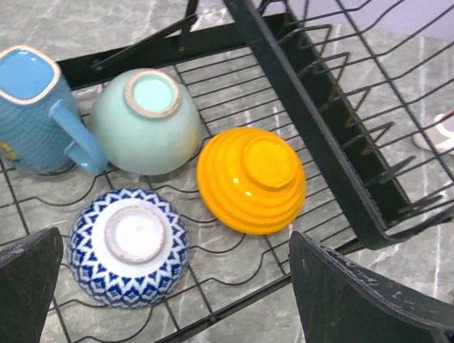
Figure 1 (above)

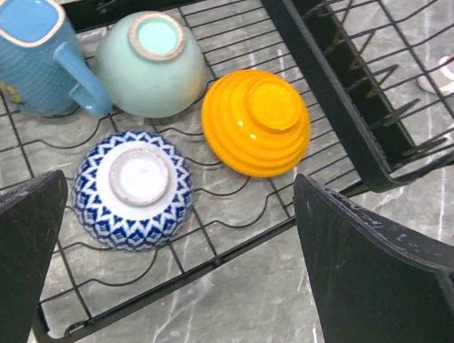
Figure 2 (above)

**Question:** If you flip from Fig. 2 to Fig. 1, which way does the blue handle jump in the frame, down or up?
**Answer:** Down

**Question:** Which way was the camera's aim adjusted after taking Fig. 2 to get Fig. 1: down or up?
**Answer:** Up

